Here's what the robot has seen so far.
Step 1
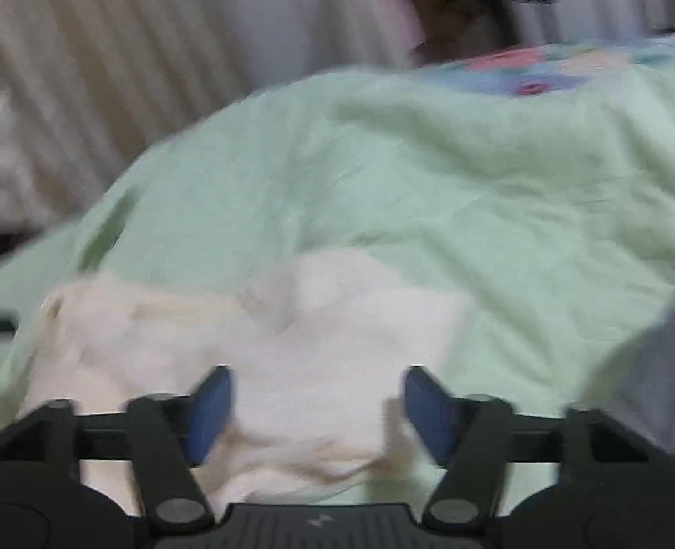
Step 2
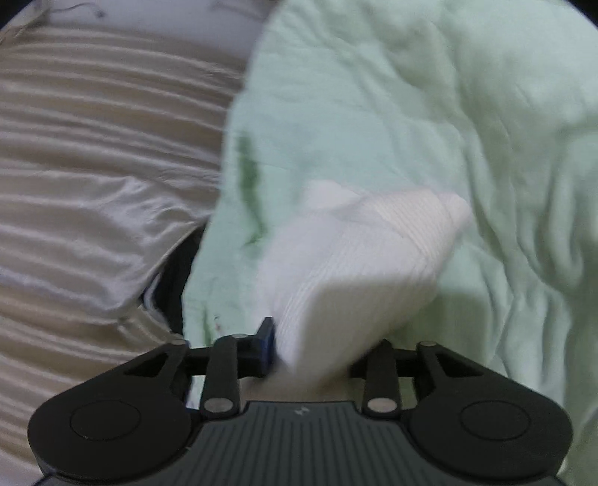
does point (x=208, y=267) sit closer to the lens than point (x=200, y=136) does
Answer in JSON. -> {"estimate": true}
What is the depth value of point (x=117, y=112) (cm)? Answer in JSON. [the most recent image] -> {"estimate_cm": 90.9}
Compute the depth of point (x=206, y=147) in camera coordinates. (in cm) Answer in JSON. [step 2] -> {"estimate_cm": 108.7}
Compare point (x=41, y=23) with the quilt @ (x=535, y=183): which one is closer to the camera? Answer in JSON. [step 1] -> {"estimate": "quilt @ (x=535, y=183)"}
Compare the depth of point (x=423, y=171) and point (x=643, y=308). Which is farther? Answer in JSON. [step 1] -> {"estimate": "point (x=423, y=171)"}
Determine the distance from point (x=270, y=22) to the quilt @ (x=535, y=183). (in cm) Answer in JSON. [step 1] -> {"estimate_cm": 128.5}
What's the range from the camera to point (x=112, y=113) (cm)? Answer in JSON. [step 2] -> {"estimate_cm": 89.7}
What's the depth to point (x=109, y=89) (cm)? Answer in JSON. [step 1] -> {"estimate_cm": 115.2}
